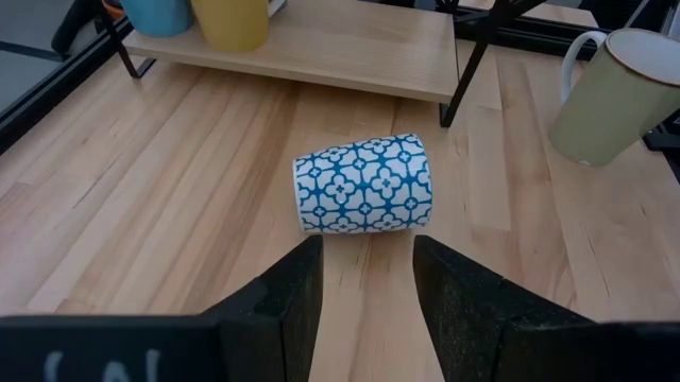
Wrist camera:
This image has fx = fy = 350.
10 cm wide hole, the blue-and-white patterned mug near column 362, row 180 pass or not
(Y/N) Y.
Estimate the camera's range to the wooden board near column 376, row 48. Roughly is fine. Roughly 44 cm.
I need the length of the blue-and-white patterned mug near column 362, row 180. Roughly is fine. Roughly 11 cm.
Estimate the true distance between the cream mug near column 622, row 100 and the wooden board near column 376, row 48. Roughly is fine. Roughly 27 cm.
